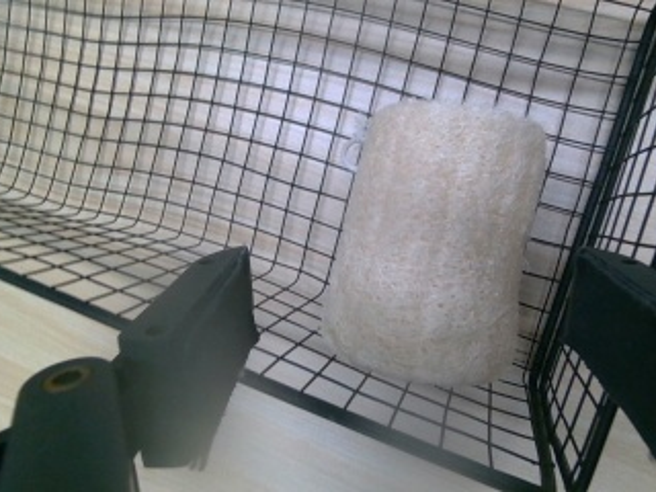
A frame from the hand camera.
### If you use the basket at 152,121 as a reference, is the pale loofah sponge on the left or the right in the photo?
right

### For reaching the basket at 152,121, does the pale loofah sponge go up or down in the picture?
up

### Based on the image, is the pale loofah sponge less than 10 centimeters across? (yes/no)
yes

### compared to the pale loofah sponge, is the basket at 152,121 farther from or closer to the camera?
farther

